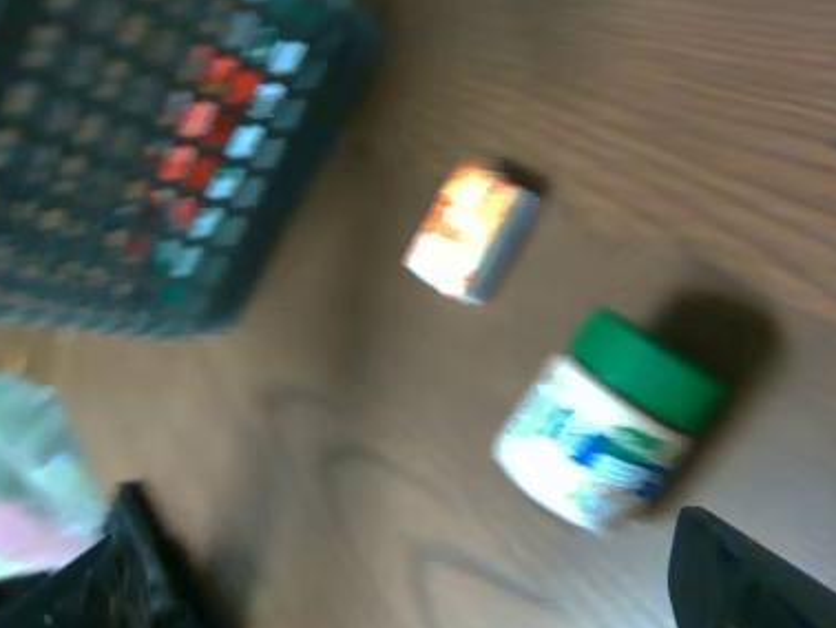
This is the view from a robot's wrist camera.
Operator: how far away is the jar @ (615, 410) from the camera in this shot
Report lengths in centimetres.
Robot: 29.3 cm or so.
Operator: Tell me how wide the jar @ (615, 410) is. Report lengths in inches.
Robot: It measures about 2.7 in.
